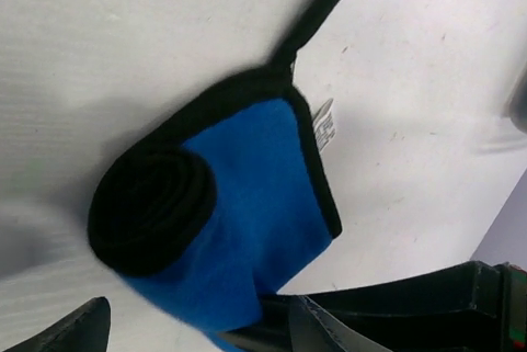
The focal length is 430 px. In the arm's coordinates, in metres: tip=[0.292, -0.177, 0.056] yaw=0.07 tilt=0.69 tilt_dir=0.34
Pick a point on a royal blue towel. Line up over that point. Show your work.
Royal blue towel: pixel (208, 215)
Spot straight below the gripper: (177, 276)
Offset right in the picture: about 0.015 m
Offset up in the picture: about 0.021 m
Picture right, in the arm's axes = (cos(yaw), sin(yaw)) = (cos(0.07), sin(0.07)) = (0.998, 0.070)
Picture up, in the arm's axes = (-sin(yaw), cos(yaw)) = (-0.070, 0.998)
Move = offset right * picture right + offset up * picture up = 0.015 * (0.998, 0.070) + 0.021 * (-0.070, 0.998) = (0.013, 0.022) m
Goal = tip + move = (0.292, -0.177) + (0.013, 0.022) = (0.305, -0.155) m
Distance to move = sqrt(0.013^2 + 0.022^2) = 0.026 m
Lined up already (within 0.02 m)? 0.026 >= 0.02, so no
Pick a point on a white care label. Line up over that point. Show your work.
White care label: pixel (322, 121)
Spot straight below the gripper: (177, 276)
Offset right in the picture: about 0.116 m
Offset up in the picture: about 0.017 m
Picture right, in the arm's axes = (cos(yaw), sin(yaw)) = (cos(0.07), sin(0.07)) = (0.998, 0.070)
Picture up, in the arm's axes = (-sin(yaw), cos(yaw)) = (-0.070, 0.998)
Move = offset right * picture right + offset up * picture up = 0.116 * (0.998, 0.070) + 0.017 * (-0.070, 0.998) = (0.115, 0.025) m
Goal = tip + move = (0.292, -0.177) + (0.115, 0.025) = (0.407, -0.152) m
Distance to move = sqrt(0.115^2 + 0.025^2) = 0.118 m
Lined up already (within 0.02 m)? 0.118 >= 0.02, so no
